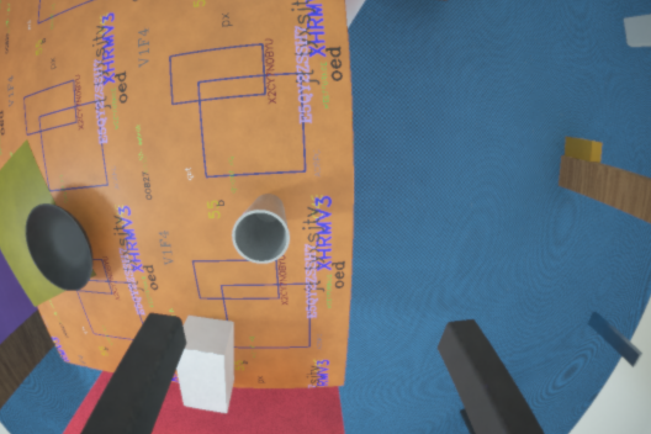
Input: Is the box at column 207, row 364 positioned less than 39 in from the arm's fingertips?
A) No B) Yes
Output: B
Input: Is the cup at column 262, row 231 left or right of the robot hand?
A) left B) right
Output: A
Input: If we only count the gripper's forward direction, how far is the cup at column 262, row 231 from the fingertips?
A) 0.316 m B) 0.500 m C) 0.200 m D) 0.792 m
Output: A
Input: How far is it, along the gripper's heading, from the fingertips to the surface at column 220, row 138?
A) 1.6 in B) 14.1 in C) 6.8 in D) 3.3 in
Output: B
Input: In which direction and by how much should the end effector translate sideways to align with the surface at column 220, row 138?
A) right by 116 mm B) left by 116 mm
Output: B
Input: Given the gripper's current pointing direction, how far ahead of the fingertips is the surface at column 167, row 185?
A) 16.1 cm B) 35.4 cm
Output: B
